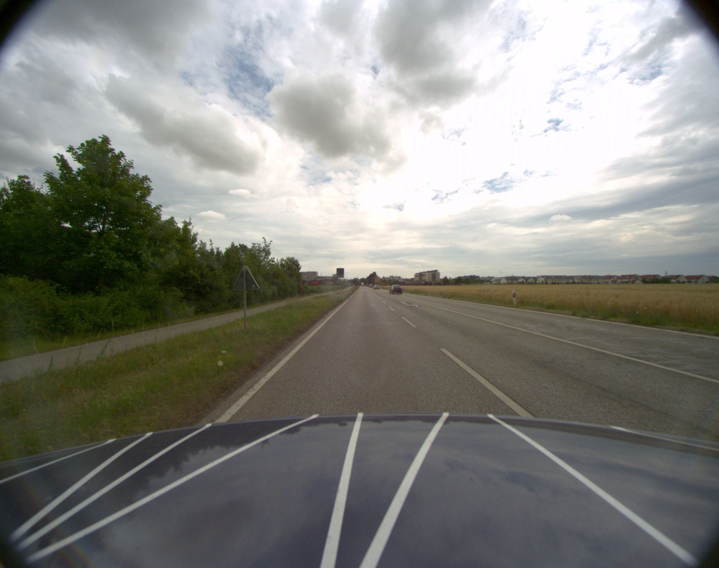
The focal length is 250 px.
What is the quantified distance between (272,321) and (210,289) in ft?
26.0

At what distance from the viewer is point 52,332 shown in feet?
28.1

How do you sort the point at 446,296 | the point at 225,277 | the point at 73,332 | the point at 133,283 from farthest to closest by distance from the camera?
the point at 446,296 > the point at 225,277 > the point at 133,283 > the point at 73,332

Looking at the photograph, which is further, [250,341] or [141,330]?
[141,330]

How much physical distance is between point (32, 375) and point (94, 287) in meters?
9.08

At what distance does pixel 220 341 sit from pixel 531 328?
1009 cm

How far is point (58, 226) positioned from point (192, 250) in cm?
655

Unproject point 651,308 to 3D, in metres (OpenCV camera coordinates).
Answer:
(10.90, 0.81, 9.48)

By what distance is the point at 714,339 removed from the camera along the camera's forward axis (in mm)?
6414

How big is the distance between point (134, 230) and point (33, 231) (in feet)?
9.43

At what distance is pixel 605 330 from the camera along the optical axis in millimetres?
8086

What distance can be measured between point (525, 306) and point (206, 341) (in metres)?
16.2

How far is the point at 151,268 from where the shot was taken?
13.2 m

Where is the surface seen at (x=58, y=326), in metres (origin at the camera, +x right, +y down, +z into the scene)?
(-10.05, 1.33, 8.40)

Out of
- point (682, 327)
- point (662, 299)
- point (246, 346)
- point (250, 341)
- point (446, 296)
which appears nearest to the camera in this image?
point (246, 346)

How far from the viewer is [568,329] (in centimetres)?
836

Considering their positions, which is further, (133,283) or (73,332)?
(133,283)

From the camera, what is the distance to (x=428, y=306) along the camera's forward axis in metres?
17.7

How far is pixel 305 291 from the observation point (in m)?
41.7

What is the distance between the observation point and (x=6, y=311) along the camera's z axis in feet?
21.9

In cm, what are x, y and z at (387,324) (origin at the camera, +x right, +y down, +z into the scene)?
(109, 156, 1030)

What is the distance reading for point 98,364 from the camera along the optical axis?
5.59 meters

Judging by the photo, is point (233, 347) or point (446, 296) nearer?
point (233, 347)
